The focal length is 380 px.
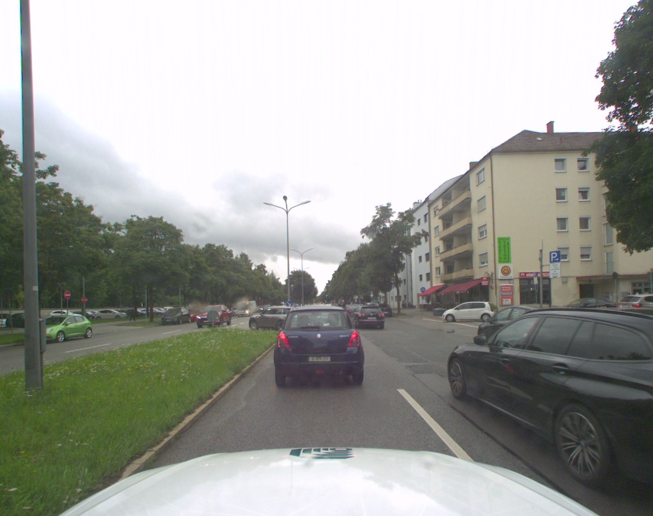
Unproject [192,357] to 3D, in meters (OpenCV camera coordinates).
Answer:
(-3.23, 2.37, 8.93)

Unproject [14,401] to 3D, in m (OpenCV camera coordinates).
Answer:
(-4.18, 1.89, 4.82)

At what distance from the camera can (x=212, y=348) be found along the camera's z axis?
10.2 meters

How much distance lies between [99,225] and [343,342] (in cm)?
4903

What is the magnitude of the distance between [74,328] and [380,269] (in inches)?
1203

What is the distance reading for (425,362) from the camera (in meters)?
9.40

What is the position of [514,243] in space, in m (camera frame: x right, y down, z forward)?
(17.19, -1.15, 36.09)

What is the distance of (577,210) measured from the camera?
120 ft

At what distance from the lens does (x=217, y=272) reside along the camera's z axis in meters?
57.5

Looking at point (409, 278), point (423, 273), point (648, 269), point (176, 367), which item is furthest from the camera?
point (409, 278)

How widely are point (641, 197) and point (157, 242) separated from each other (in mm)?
37308

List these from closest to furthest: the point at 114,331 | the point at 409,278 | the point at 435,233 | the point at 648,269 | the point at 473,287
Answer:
the point at 114,331, the point at 648,269, the point at 473,287, the point at 435,233, the point at 409,278

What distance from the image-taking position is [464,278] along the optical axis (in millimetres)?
43306

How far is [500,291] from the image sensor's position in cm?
3548

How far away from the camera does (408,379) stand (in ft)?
24.2

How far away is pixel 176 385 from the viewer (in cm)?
586

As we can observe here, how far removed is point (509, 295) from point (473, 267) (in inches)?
262

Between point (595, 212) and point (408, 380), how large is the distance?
3792 centimetres

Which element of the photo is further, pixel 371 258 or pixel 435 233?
pixel 435 233

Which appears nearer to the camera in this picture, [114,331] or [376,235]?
[114,331]

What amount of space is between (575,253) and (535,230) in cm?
419

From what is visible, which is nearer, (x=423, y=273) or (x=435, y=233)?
(x=435, y=233)

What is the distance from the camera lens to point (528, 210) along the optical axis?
3647 centimetres
